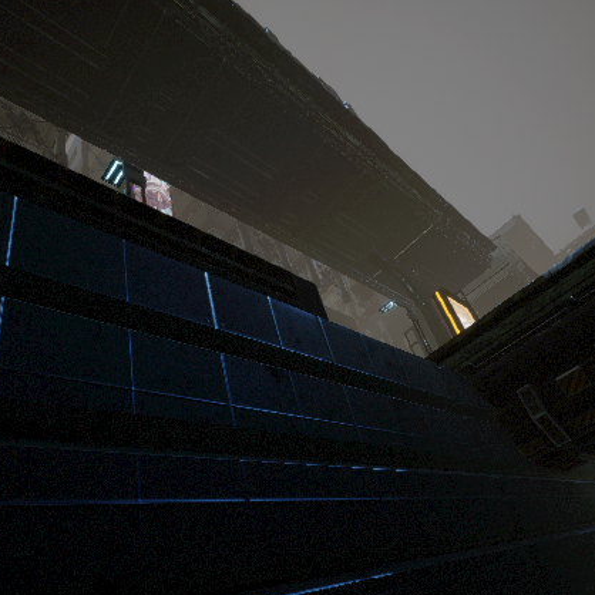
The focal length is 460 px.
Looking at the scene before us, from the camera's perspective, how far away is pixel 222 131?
15791 millimetres

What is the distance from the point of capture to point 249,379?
3.82m

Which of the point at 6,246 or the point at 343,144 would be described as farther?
the point at 343,144

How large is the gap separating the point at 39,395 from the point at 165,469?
2.65 ft

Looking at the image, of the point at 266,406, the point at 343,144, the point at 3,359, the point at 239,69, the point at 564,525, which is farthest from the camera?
the point at 343,144

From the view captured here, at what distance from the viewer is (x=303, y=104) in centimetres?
1605

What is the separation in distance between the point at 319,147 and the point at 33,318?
15.2 metres

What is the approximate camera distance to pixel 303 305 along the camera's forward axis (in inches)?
252

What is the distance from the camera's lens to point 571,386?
21.1 feet

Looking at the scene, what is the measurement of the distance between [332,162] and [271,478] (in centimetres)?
1566

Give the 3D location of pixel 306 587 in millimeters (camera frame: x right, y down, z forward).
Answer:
(61, 1952, 2868)

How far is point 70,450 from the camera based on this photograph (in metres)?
2.50

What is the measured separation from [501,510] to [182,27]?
13.9 metres

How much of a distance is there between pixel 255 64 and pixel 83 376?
14.1 metres

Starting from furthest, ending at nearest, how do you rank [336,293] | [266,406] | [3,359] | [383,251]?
[336,293], [383,251], [266,406], [3,359]

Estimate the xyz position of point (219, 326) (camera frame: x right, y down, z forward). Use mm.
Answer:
(-654, 270, 4019)

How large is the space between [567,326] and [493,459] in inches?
91.5

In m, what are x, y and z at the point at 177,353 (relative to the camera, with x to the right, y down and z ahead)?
(-0.88, 0.44, 3.48)

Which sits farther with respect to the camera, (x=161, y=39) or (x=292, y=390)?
(x=161, y=39)

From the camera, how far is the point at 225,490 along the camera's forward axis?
2.94 meters

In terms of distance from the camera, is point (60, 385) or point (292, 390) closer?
point (60, 385)

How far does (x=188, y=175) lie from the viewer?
16.7 m

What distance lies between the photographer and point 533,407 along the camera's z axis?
6631 millimetres
